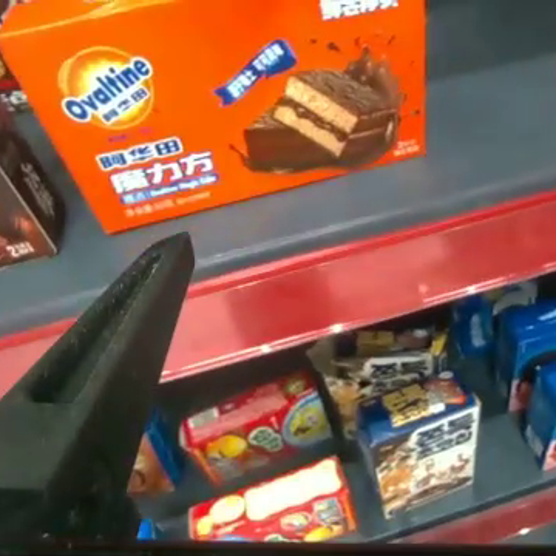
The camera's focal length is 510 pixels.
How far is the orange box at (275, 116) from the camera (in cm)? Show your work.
Real size ≈ 17.7 cm
Edge pixels: (39, 116), (423, 116)
Size in the image = 423 − 39 = 384 px
Distance = focal length × real size ÷ size in the image = 510 × 17.7 ÷ 384 = 23.5 cm
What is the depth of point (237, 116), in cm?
23.3
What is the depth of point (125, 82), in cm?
21.1
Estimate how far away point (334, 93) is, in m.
0.237
